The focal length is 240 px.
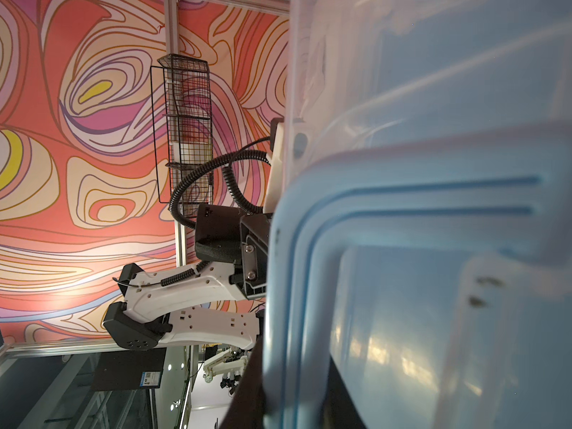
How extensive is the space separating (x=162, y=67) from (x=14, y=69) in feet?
1.181

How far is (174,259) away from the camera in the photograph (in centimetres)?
80.3

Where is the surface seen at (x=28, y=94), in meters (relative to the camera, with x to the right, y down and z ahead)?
(-0.671, -0.294, 0.627)

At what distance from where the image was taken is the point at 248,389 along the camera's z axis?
6.4cm

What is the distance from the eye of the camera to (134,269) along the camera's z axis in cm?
40.0

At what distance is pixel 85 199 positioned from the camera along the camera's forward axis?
709 millimetres

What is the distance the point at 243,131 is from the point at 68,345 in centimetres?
87.3

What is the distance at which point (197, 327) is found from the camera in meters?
0.450

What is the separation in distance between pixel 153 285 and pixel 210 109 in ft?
1.674

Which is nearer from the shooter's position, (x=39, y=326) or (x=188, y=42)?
(x=188, y=42)

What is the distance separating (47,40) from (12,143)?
26.8cm

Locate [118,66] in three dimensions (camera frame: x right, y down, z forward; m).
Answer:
(-0.456, -0.378, 0.655)

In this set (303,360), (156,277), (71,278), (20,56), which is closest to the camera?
(303,360)

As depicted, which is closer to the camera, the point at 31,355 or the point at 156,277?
the point at 156,277

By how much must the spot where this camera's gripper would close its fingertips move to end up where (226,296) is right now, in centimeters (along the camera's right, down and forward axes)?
(-8.4, 6.0, 25.1)

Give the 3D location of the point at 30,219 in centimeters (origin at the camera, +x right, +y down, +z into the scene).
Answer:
(-72.9, 1.3, 69.0)

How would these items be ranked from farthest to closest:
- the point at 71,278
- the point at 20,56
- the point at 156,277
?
1. the point at 71,278
2. the point at 20,56
3. the point at 156,277

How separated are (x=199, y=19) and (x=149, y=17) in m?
0.128

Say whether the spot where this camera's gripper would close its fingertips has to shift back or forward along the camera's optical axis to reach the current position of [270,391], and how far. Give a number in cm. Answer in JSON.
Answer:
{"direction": "back", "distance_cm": 3.0}

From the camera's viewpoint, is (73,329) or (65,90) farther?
(73,329)

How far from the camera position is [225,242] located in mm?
279

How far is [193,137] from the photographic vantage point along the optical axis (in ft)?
2.341

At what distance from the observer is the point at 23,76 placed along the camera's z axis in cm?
61.7

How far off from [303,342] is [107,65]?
0.863 meters

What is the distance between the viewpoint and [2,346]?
29.48 inches

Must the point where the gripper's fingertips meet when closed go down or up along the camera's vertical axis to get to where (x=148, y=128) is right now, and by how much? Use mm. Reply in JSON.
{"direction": "up", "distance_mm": 285}

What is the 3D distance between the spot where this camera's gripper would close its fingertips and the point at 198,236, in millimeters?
203
